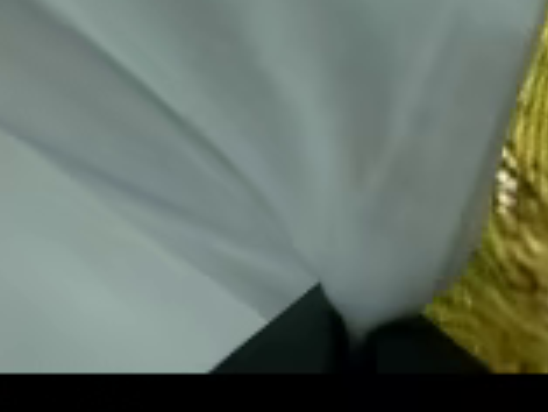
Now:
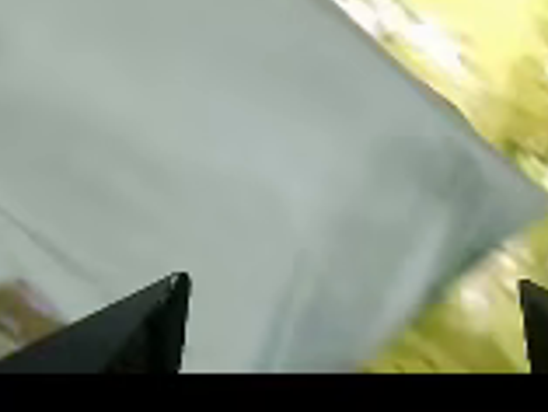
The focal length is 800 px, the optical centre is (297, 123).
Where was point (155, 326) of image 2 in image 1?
on the gripper
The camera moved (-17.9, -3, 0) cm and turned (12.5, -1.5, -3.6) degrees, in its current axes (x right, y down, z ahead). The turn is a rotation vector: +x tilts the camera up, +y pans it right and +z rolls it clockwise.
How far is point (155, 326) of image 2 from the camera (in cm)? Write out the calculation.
Match in image 1: it moves with the camera, so can't triangulate
Estimated depth: about 17.1 cm
